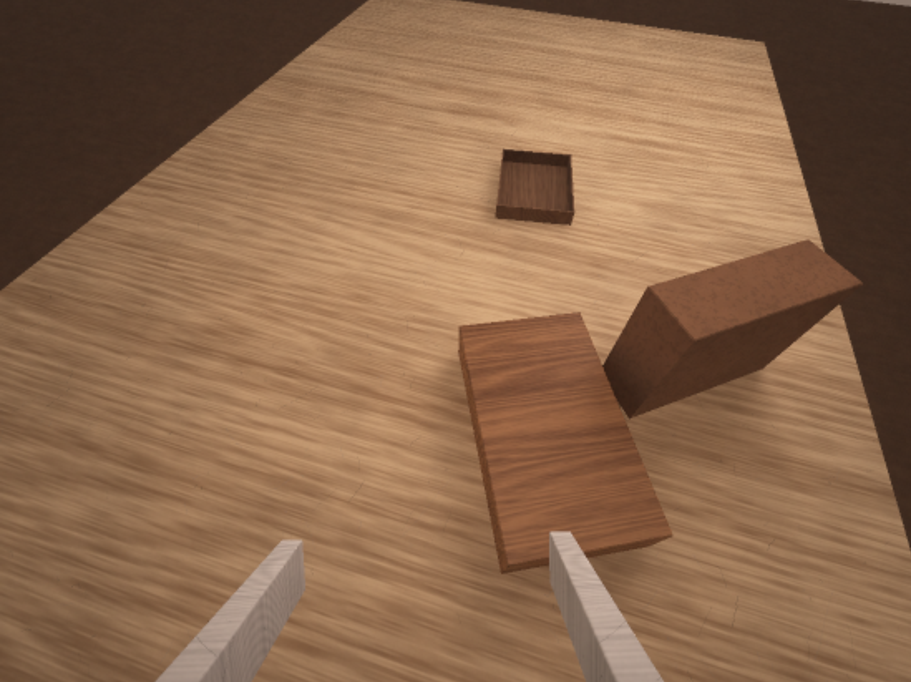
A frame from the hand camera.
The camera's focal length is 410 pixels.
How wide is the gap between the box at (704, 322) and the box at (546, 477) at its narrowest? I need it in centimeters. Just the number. 1.4
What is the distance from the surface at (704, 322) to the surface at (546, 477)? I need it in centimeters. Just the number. 13.0
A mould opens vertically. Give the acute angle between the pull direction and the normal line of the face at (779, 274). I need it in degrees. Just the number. 0
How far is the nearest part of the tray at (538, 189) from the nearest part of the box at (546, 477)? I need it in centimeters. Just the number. 15.6
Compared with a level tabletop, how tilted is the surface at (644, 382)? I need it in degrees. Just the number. 90
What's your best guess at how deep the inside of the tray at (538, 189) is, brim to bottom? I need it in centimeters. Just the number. 1.5
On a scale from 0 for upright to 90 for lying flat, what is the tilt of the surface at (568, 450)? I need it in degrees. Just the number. 90
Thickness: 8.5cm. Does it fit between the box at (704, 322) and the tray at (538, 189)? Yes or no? Yes
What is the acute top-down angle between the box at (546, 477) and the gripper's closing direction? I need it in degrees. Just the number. 82
